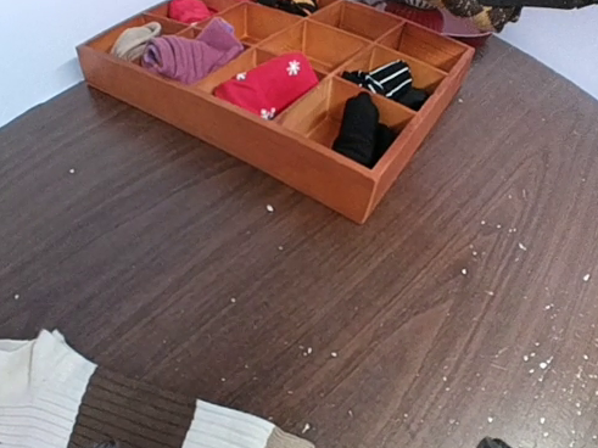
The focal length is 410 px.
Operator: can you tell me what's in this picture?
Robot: a wooden tray split into compartments holding rolled-up fabric items sits on a dark wood-grain table dotted with pale specks, with a striped knit item in the near left corner.
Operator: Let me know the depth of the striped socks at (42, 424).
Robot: 186mm.
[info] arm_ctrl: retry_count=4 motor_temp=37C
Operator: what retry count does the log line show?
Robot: the retry count is 4.
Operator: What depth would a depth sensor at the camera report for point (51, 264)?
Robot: 261mm.
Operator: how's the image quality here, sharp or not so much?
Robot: a bit soft and grainy
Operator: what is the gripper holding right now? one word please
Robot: nothing
